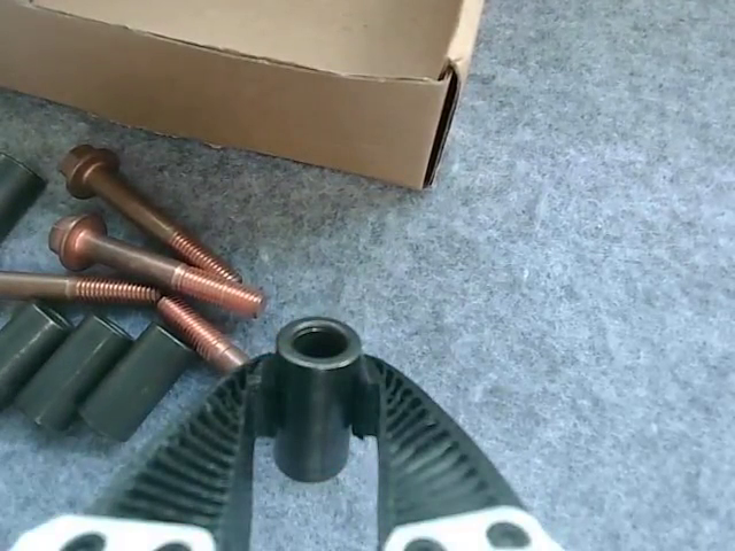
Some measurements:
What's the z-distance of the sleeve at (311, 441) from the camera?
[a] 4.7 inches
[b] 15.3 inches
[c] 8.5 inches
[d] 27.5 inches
a
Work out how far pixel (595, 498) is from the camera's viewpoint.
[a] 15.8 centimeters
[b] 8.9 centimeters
a
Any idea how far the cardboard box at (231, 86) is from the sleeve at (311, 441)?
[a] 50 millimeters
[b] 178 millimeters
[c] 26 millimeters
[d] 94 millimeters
d
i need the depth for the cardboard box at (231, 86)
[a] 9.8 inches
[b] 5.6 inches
b
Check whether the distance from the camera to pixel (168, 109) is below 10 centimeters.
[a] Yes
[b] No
b
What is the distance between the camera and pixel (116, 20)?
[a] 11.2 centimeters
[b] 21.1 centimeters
b
